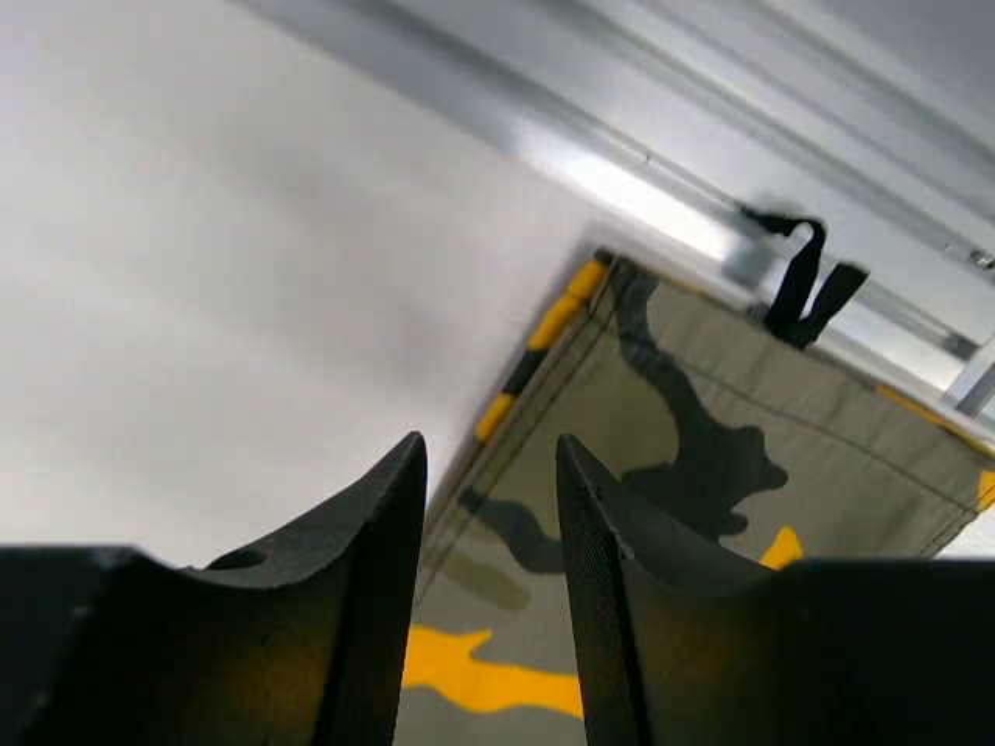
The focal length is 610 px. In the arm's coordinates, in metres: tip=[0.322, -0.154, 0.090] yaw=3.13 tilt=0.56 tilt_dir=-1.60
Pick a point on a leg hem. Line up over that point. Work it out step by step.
Leg hem: pixel (537, 355)
Going straight down, the gripper lands at: (489, 350)
Offset right in the image ≈ 0.017 m
Offset up in the image ≈ 0.002 m
Image right, in the arm's axes = (cos(yaw), sin(yaw)) = (cos(3.13), sin(3.13)) = (-1.000, 0.012)
Image up, in the arm's axes = (-sin(yaw), cos(yaw)) = (-0.012, -1.000)
Move = offset right × image right + offset up × image up = 0.017 × (-1.000, 0.012) + 0.002 × (-0.012, -1.000) = (-0.017, -0.002) m
Goal = tip + move = (0.322, -0.154) + (-0.017, -0.002) = (0.305, -0.156) m
Distance to move = √((-0.017)² + (-0.002)²) = 0.017 m
Already lined up (within 0.02 m)? 0.017 < 0.02, so yes
